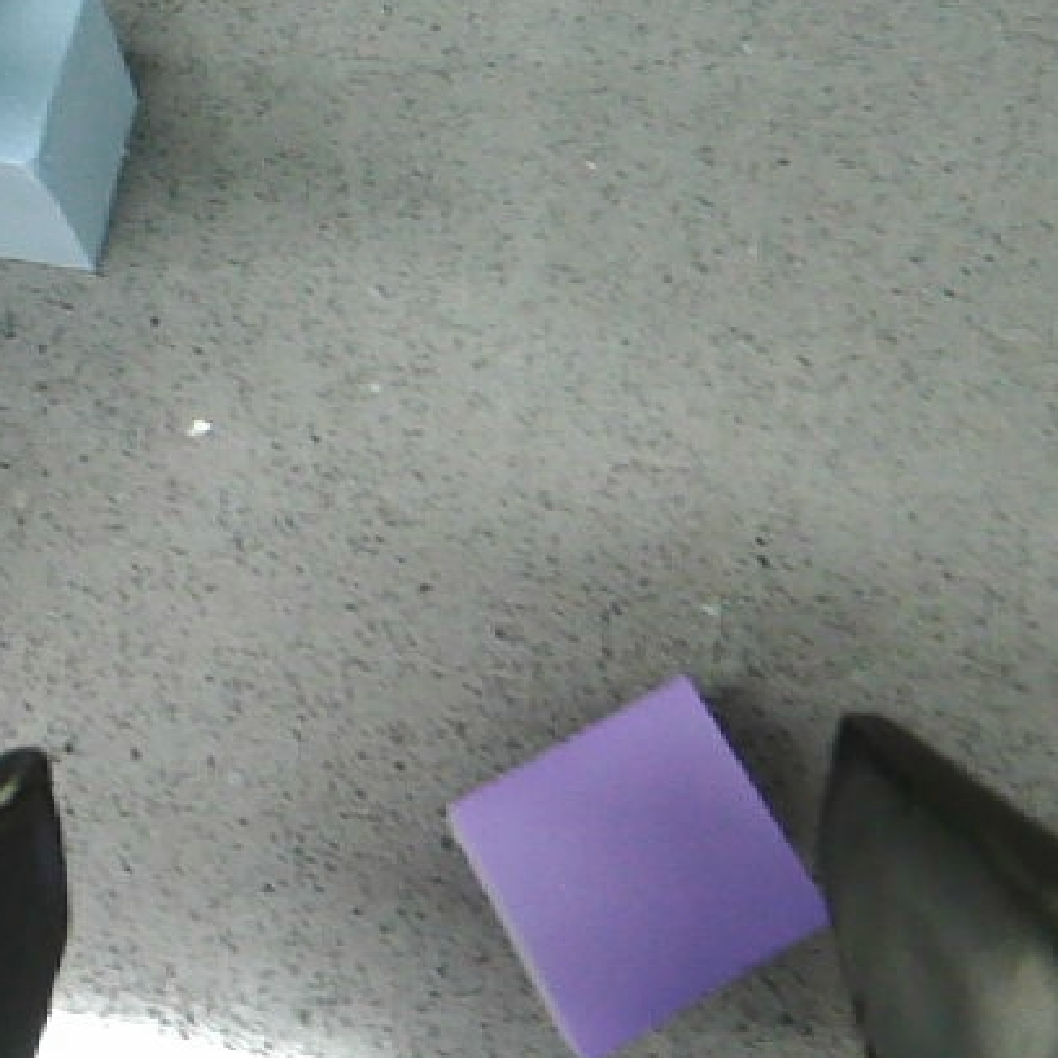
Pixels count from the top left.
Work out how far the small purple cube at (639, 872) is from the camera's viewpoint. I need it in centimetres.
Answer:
27.4
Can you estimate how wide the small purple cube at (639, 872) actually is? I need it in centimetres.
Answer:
6.1
